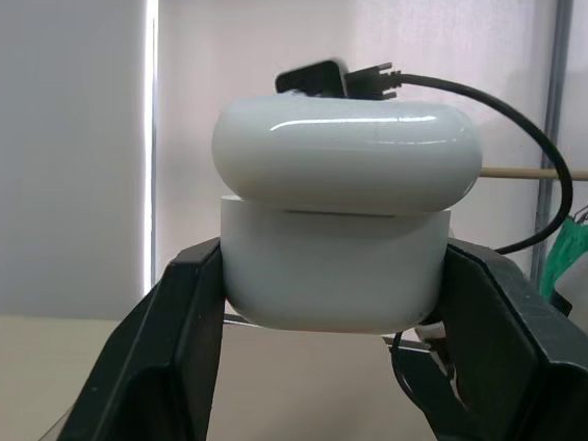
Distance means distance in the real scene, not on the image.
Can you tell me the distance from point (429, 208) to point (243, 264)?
0.129 ft

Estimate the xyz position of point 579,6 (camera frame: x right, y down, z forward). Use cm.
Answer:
(60.0, -45.1, 87.0)

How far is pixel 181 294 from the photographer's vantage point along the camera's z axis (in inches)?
2.78

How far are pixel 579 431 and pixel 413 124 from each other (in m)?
0.054

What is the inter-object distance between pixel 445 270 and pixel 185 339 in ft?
0.194

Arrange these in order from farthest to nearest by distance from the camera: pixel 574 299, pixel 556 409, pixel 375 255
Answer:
pixel 574 299
pixel 375 255
pixel 556 409

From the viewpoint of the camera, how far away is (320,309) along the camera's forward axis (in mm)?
87

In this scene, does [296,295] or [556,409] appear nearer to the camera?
[556,409]

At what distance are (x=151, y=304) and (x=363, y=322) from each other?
1.74 inches

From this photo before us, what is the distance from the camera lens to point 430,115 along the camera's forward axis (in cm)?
7.3

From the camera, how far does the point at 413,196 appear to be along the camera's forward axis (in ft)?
0.238

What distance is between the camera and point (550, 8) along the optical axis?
88.0 centimetres

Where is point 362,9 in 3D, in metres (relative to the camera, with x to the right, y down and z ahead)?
(0.150, -0.461, 0.902)

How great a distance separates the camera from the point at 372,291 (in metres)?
0.086

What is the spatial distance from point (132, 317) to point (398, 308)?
53mm

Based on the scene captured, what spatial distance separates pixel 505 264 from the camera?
0.256ft

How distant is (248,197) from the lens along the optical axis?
0.257ft

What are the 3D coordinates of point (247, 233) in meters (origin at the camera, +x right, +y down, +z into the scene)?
(-0.010, 0.003, 0.086)

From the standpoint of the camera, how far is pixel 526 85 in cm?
89.9

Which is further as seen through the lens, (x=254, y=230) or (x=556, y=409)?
(x=254, y=230)

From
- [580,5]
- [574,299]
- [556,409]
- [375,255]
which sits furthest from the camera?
[580,5]

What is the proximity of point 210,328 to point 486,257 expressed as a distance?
0.056 metres

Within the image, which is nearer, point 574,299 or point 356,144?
point 356,144
